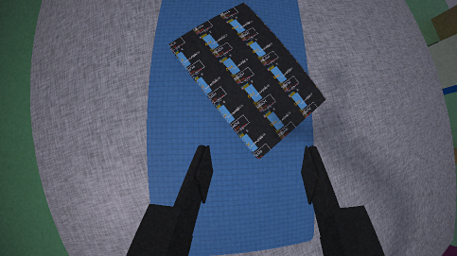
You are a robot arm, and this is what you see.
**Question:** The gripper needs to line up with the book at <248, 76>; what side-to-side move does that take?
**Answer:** Should be 0.6 inches to the left.

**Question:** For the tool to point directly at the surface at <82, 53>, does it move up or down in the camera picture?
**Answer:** It's up.

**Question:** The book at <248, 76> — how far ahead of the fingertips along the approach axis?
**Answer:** Around 8.6 inches to go.

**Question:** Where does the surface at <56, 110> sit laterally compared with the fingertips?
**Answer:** Around 14.9 inches to the left.

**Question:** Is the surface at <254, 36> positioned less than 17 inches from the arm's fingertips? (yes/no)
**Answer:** Yes

